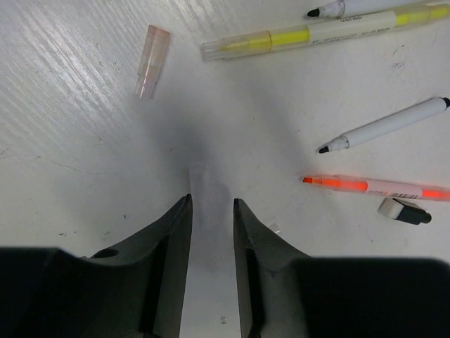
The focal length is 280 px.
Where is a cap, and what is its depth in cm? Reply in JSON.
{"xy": [158, 38], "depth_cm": 12.9}
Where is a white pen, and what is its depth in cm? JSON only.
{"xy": [436, 105], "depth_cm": 17.1}
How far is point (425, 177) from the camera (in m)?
0.200
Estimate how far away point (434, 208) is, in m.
0.215
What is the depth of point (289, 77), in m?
0.150
